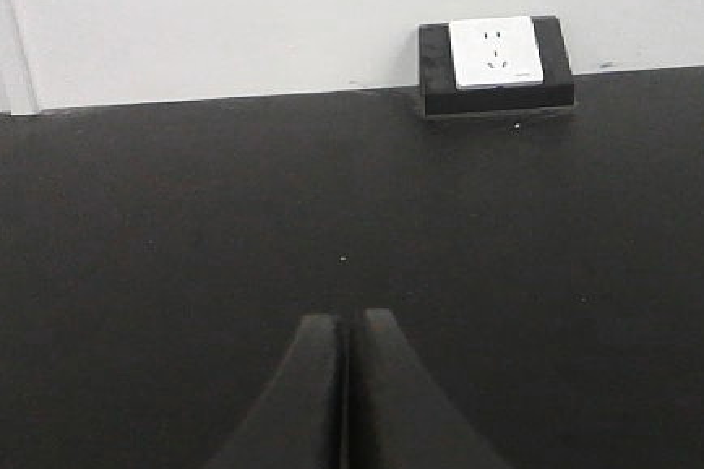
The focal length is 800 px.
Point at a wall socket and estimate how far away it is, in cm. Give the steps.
Pixel: (495, 51)
Opposite edges: (452, 55), (537, 49)
Span in pixels = sqrt((537 - 452)^2 + (55 - 49)^2) = 85 px
Actual span: about 8.4 cm
Depth = focal length * actual span / span in pixels = 800 * 8.4 / 85 = 79.1 cm
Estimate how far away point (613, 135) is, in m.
0.717
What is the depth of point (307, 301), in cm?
51.5
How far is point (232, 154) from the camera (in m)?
0.733
